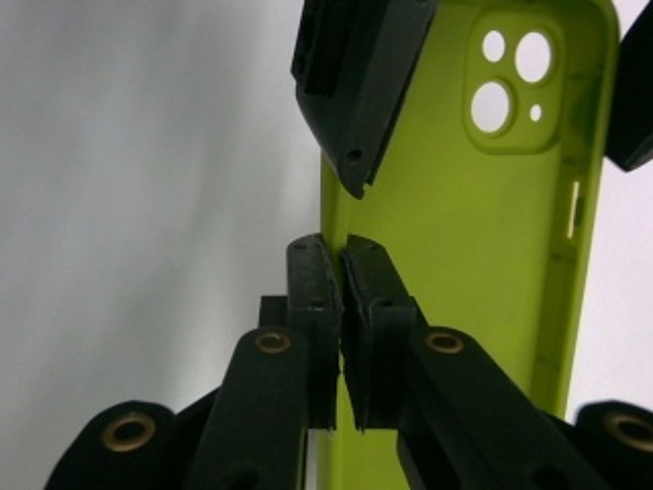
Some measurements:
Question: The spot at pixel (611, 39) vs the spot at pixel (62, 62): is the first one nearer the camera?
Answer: yes

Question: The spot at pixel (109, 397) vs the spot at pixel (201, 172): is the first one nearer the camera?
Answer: yes

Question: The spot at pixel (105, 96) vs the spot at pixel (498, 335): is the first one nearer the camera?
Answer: no

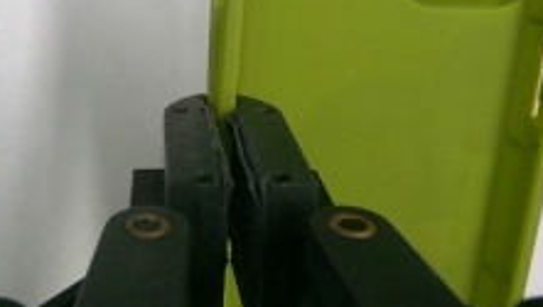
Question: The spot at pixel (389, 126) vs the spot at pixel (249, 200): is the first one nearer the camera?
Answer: no

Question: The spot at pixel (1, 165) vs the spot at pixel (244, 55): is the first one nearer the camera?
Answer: no

